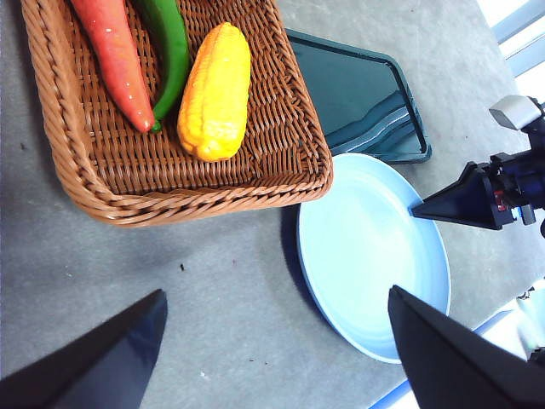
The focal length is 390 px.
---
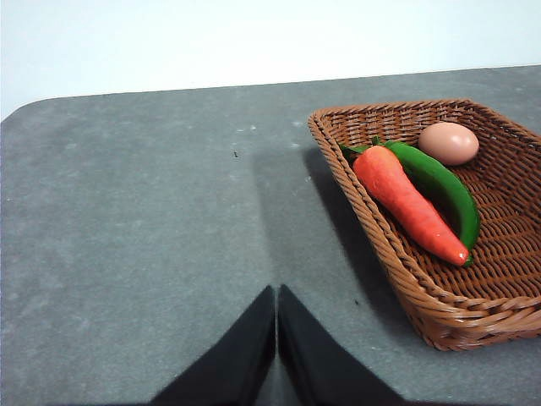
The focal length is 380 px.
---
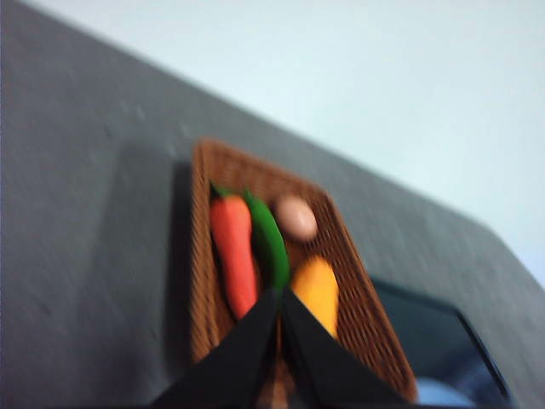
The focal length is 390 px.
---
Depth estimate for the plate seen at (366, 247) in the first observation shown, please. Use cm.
39.4 centimetres

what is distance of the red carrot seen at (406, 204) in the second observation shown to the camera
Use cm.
30.7 centimetres

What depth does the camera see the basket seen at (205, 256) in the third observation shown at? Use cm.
29.4 centimetres

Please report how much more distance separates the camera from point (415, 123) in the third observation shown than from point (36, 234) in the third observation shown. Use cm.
56.2 centimetres

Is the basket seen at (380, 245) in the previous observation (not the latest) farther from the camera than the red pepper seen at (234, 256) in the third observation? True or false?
false

